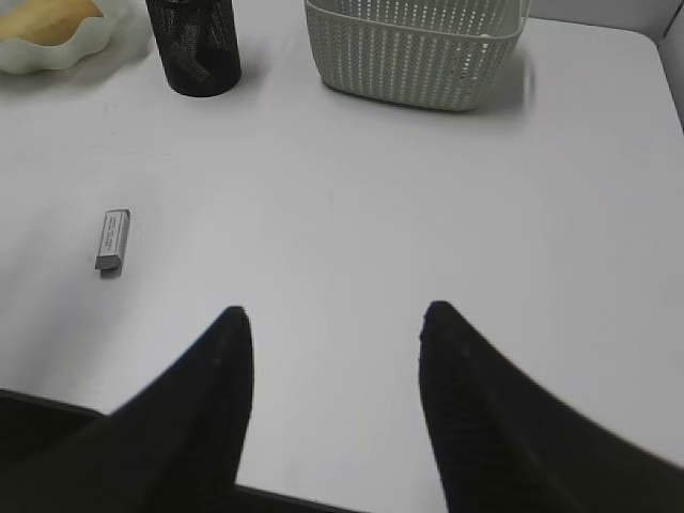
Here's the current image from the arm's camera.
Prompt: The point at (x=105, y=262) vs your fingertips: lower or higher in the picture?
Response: Higher.

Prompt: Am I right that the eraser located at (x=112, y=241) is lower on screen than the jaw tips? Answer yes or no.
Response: No.

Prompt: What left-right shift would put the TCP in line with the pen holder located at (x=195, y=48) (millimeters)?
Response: Left 125 mm.

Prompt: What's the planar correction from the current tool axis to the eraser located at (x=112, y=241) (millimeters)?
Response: Left 165 mm; down 93 mm.

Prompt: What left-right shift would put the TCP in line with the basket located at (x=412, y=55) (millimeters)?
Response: Right 72 mm.

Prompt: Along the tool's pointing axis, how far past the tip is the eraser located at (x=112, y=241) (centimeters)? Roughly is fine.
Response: 26 cm.

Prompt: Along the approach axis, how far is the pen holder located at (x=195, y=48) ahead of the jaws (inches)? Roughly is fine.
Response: 16 in.

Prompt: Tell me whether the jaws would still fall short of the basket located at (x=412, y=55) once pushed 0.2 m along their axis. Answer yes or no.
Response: Yes.

